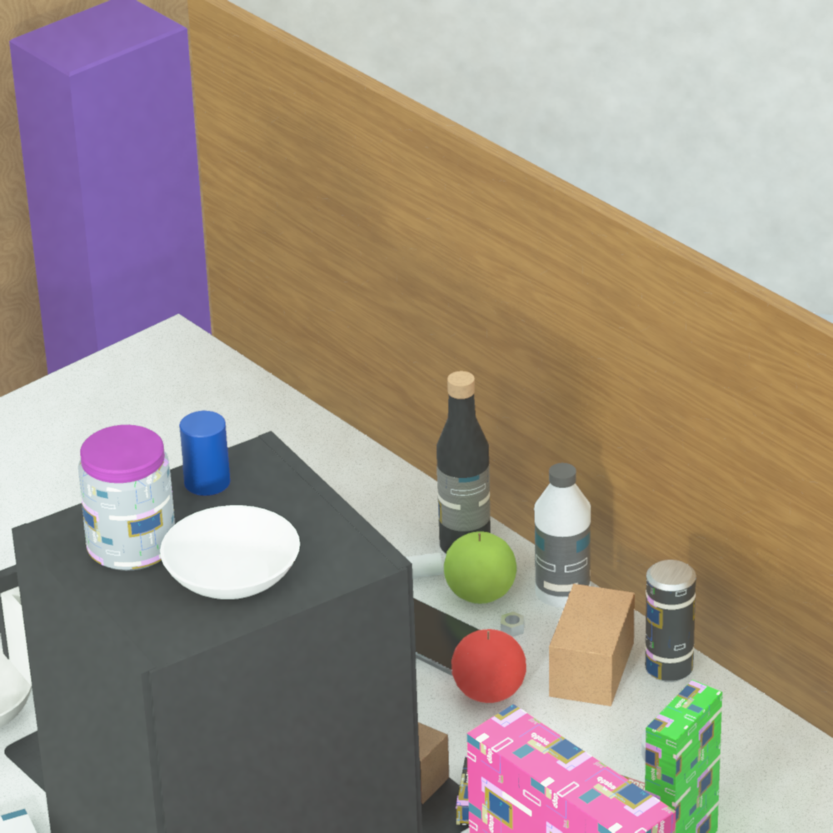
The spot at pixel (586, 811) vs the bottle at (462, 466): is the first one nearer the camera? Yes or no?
Yes
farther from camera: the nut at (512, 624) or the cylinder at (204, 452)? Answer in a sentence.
The nut, it's more distant.
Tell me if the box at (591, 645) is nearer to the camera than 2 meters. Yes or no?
No
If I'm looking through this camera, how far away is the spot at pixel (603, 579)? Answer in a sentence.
I'd estimate 3.62 meters.
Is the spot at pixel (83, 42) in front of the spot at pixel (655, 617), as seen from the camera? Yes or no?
No
